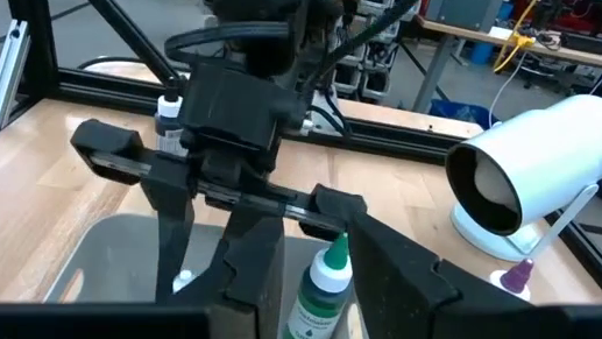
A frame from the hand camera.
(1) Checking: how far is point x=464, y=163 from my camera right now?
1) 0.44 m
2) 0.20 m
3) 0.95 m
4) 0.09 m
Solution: 1)
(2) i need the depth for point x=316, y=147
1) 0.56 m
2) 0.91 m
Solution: 1)
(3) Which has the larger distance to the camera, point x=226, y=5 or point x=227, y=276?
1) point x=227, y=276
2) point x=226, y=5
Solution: 2)
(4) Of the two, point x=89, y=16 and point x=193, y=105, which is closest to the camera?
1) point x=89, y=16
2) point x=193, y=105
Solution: 2)
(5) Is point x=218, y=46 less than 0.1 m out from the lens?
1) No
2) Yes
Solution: 1)
